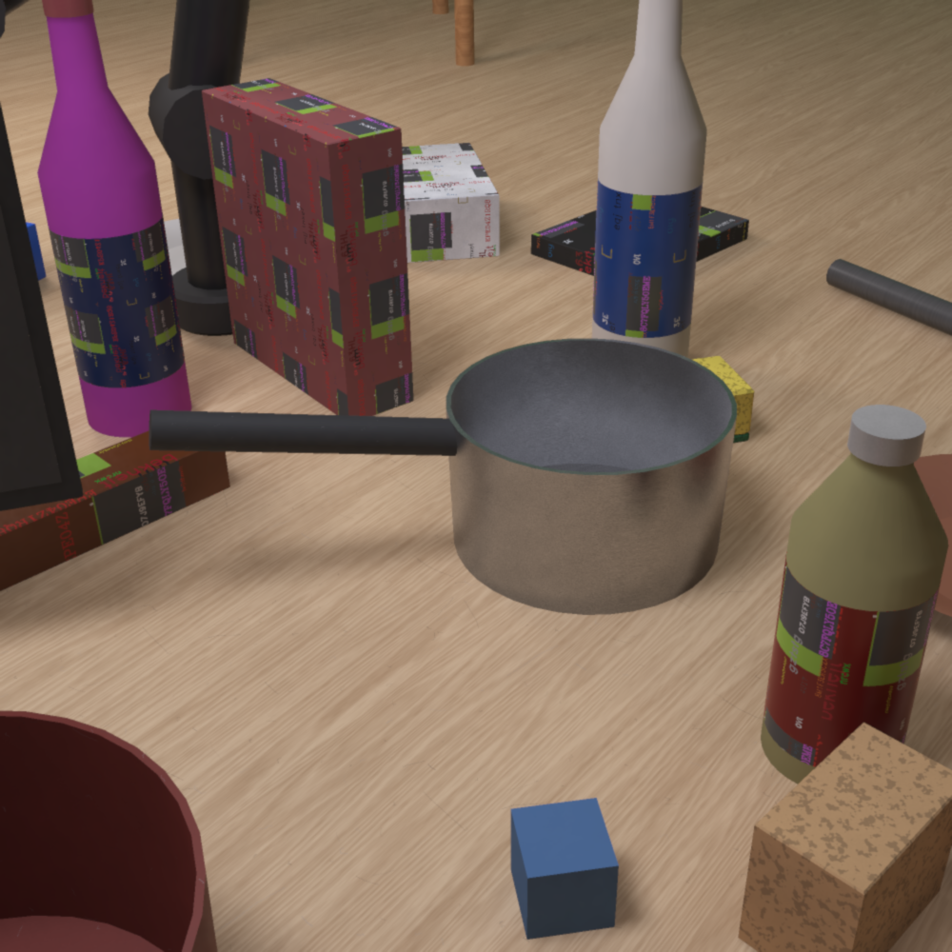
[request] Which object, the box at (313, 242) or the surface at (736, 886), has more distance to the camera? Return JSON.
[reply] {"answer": "box at (313, 242)"}
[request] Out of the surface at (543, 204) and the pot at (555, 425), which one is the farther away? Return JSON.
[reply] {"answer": "surface at (543, 204)"}
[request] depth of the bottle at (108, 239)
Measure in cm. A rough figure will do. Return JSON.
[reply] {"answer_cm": 81}
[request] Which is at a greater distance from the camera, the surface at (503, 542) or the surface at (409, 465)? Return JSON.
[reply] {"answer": "surface at (409, 465)"}
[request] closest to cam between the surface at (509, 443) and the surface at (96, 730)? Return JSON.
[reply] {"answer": "surface at (96, 730)"}
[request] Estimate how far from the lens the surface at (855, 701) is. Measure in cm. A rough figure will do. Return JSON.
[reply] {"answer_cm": 56}
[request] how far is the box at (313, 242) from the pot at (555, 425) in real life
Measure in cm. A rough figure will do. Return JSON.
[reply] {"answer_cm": 21}
